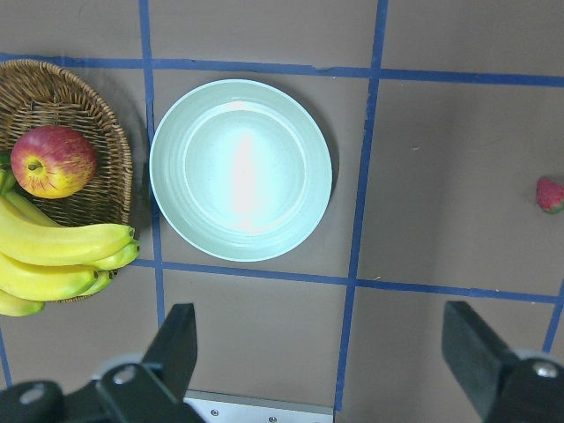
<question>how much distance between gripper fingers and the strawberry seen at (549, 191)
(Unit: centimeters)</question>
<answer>~36.4 cm.</answer>
